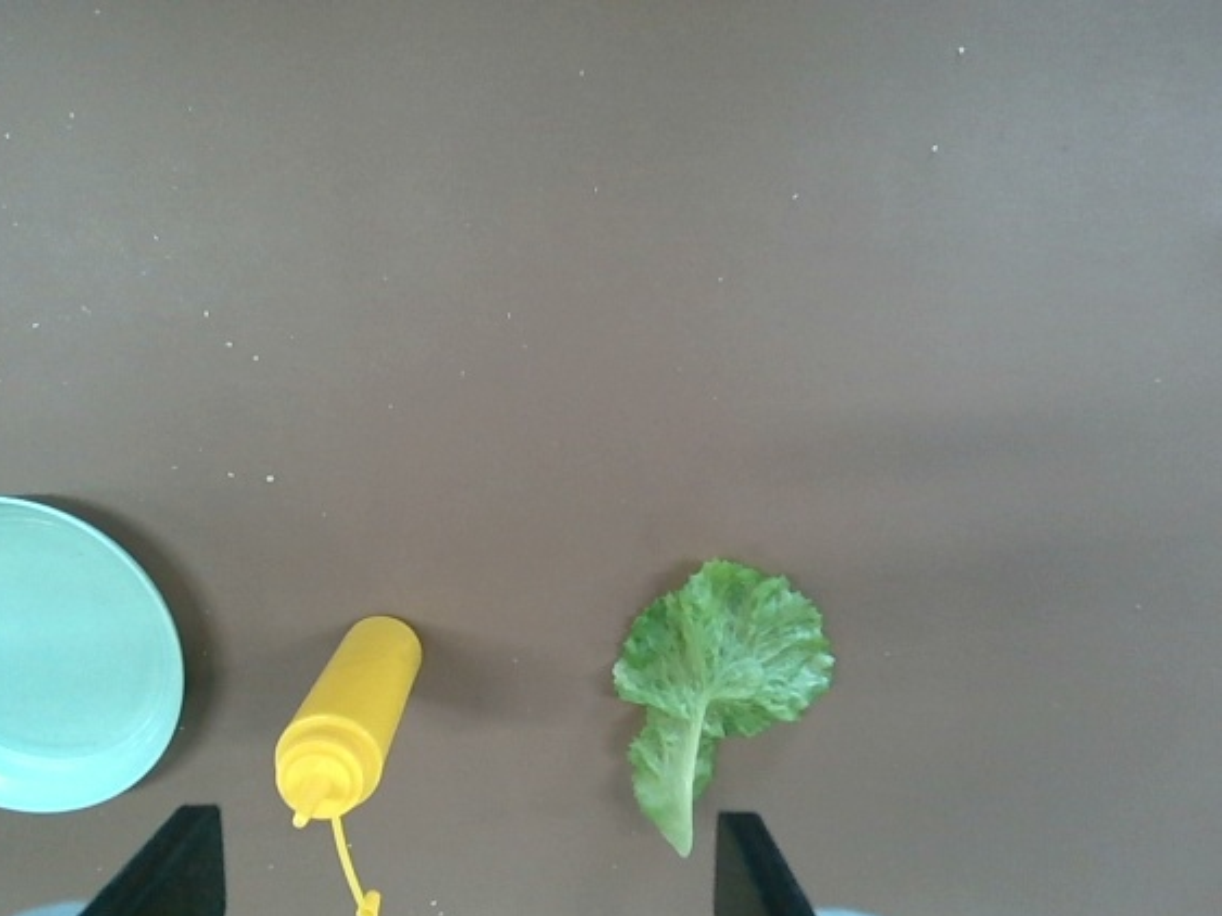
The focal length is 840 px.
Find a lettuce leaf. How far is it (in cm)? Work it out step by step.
Location: (728, 656)
Endpoints: (634, 769), (789, 585)
Apparent span = sqrt((789 - 634)^2 + (769 - 585)^2) = 241 px
Actual span ≈ 14.1 cm
Distance = focal length * actual span / apparent span = 840 * 14.1 / 241 = 49.1 cm
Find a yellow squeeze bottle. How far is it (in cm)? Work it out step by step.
Location: (333, 747)
Endpoints: (277, 753), (380, 771)
Apparent span = sqrt((380 - 277)^2 + (771 - 753)^2) = 105 px
Actual span ≈ 4.4 cm
Distance = focal length * actual span / apparent span = 840 * 4.4 / 105 = 35.2 cm
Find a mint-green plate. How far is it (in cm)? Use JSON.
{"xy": [14, 645], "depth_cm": 50.5}
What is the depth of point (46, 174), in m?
0.440
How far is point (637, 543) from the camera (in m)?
0.481
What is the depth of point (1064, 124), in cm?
41.9
